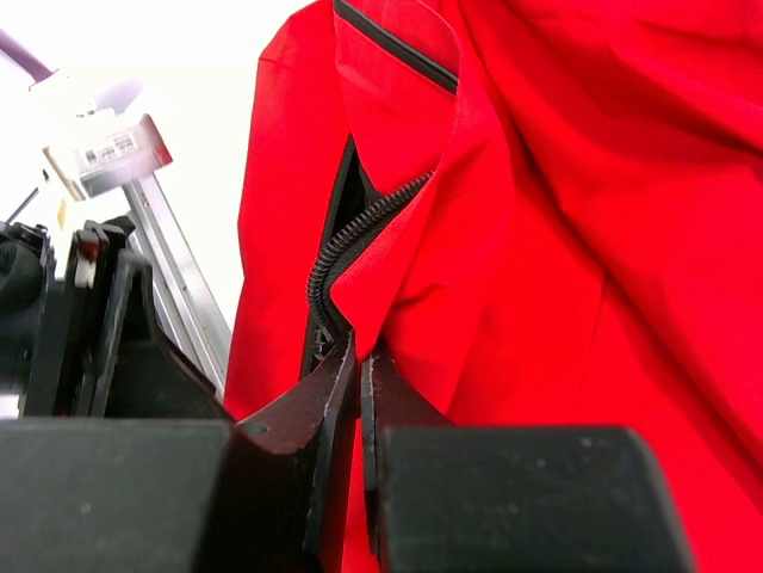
[request] How much does the wrist need to advance for the fingertips to be even with the dark zipper teeth near [357, 233]? A rough figure will do.
[reply] 29mm
